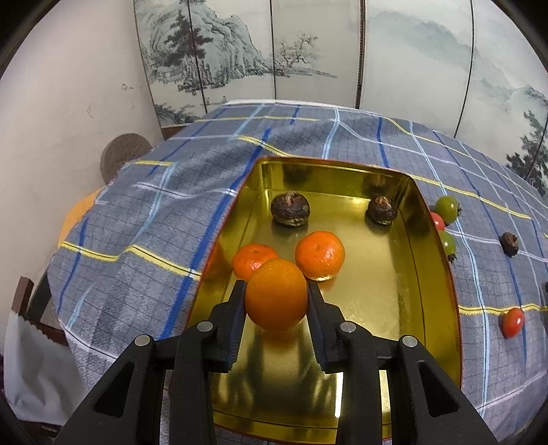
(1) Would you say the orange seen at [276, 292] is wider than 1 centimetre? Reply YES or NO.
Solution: YES
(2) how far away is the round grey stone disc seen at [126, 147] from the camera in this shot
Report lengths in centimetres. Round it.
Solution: roughly 112 centimetres
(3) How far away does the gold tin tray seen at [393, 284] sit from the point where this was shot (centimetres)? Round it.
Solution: roughly 17 centimetres
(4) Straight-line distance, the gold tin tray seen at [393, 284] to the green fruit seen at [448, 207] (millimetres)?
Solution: roughly 132 millimetres
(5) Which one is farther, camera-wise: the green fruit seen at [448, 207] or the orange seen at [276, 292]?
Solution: the green fruit
